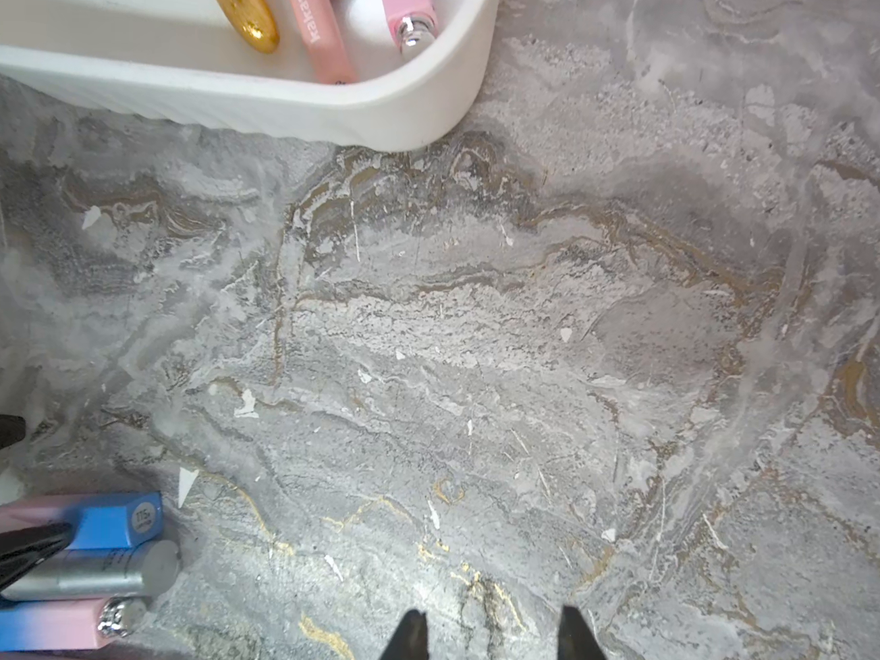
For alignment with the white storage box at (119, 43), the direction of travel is left.
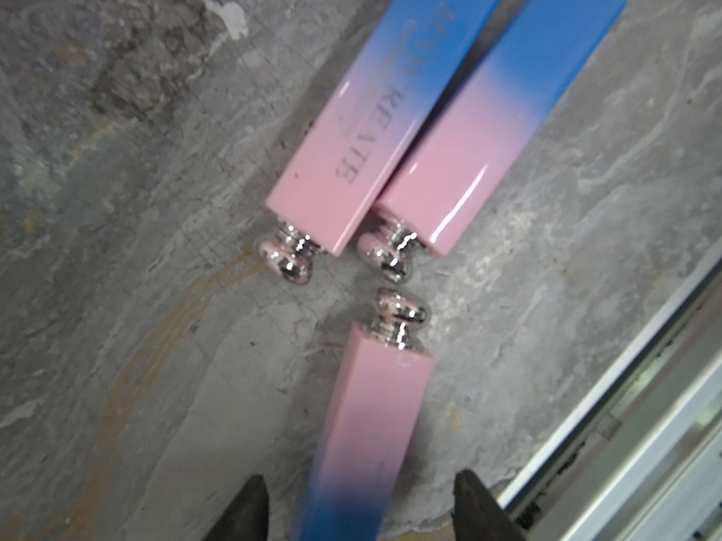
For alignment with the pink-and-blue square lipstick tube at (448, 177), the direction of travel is right.
